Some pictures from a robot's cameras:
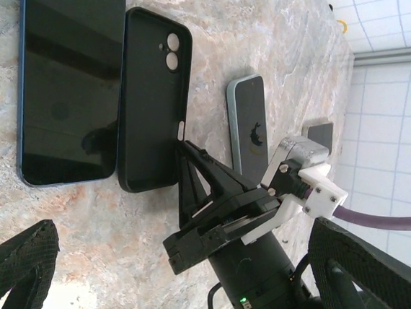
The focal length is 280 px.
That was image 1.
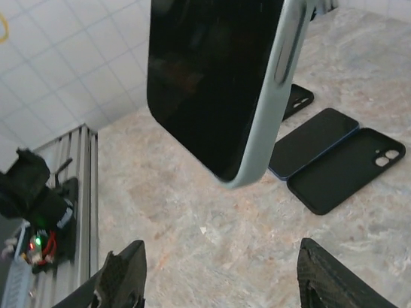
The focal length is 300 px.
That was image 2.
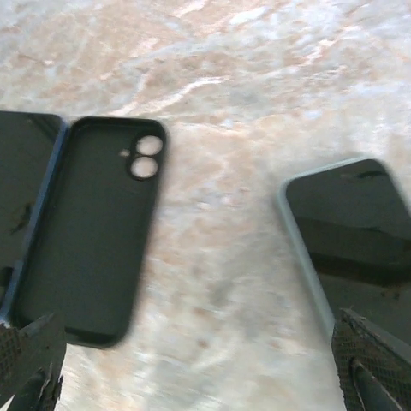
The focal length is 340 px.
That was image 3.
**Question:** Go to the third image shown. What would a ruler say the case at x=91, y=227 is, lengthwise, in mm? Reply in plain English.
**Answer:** Estimated 141 mm.

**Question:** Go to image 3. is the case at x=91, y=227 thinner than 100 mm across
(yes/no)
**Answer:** Yes

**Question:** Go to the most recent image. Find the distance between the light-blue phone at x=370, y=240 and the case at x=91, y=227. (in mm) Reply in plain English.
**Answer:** roughly 168 mm

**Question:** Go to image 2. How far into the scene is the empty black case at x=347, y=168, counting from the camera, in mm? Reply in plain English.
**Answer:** About 393 mm from the camera.

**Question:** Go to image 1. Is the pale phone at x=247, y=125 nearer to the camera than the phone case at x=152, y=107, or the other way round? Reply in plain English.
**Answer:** The phone case is closer.

